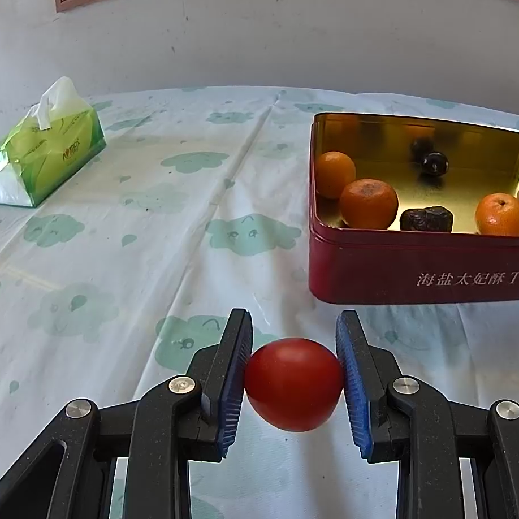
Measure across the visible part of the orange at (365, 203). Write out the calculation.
Physical span ≈ 4.0 cm
Endpoints: (339, 202), (398, 205)
Span in the image = sqrt((398 - 339)^2 + (205 - 202)^2) = 59 px
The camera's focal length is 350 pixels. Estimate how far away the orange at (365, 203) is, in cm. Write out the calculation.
Distance from the camera = focal length * physical span / span in the image = 350 * 4.0 / 59 = 23.7 cm
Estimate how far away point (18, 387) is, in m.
0.134
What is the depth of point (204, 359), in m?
0.093
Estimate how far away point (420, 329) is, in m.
0.177
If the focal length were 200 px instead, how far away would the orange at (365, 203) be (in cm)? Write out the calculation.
Distance from the camera = focal length * physical span / span in the image = 200 * 4.0 / 59 = 13.6 cm
